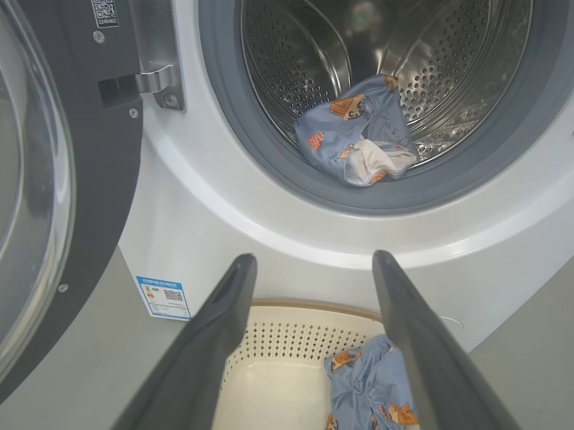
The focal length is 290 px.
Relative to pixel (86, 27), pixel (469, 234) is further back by 16.3 cm.
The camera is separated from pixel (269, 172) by 32.3 cm.
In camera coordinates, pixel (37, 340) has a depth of 24.1 cm.
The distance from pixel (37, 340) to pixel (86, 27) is 22.9 cm.
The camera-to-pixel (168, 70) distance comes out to 25.6 cm.
